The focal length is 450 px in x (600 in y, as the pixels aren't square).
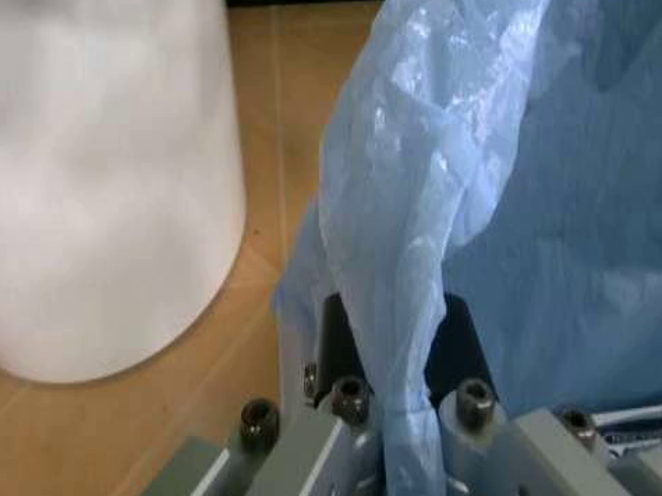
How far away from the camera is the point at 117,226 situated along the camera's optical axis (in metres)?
0.36

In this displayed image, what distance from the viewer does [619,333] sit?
209 mm

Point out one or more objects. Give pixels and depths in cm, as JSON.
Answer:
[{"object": "trash bin", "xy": [576, 184], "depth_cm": 19.8}]

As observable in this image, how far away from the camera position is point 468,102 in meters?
0.10

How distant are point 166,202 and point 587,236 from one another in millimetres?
314

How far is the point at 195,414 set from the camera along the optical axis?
455 mm

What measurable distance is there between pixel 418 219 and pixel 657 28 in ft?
0.44

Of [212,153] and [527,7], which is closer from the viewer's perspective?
[527,7]

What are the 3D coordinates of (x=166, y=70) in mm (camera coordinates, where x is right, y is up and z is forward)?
(-116, 93, 326)

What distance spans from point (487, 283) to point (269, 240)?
0.37 metres

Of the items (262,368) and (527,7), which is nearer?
(527,7)

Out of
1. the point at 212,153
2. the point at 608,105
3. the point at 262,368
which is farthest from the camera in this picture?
the point at 262,368

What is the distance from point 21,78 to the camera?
0.874 ft

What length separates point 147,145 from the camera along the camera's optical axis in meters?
0.34

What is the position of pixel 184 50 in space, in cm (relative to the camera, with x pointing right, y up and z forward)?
(-10.5, 10.6, 33.3)

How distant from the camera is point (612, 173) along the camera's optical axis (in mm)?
192

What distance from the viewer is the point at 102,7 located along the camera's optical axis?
0.27 meters

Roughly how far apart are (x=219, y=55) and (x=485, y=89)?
0.32m
